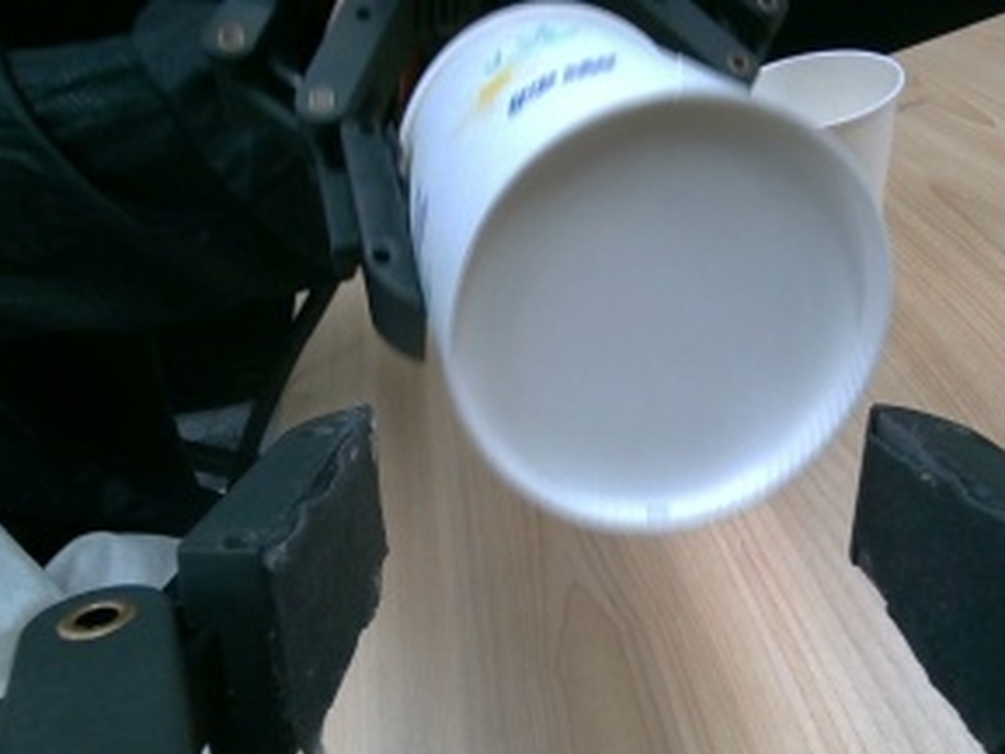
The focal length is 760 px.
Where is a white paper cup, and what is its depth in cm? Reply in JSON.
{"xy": [648, 234], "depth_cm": 8.9}
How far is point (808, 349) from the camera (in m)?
0.100
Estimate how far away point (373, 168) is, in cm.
13.3
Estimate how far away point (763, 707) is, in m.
0.212
